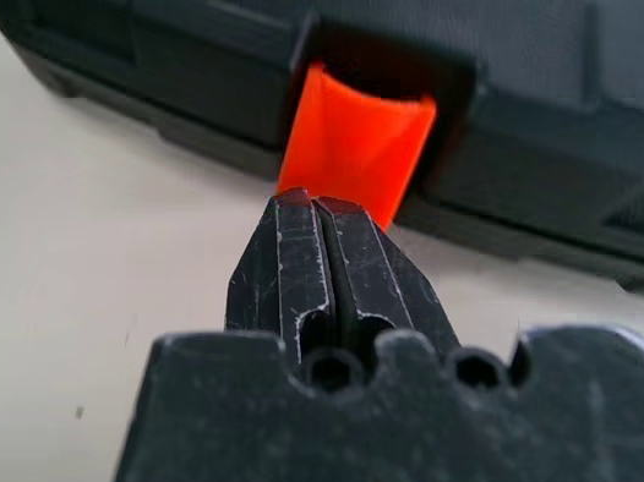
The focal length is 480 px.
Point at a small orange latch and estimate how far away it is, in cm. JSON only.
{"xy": [354, 149], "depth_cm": 9.6}
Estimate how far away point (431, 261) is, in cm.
13.7
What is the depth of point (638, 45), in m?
0.094
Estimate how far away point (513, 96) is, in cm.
8.9
